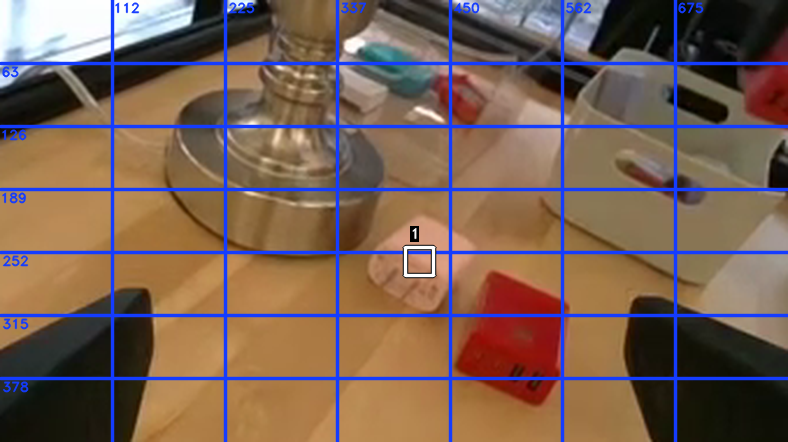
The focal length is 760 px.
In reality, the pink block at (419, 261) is 4.6 cm wide.
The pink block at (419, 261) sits 39.3 cm from the camera.
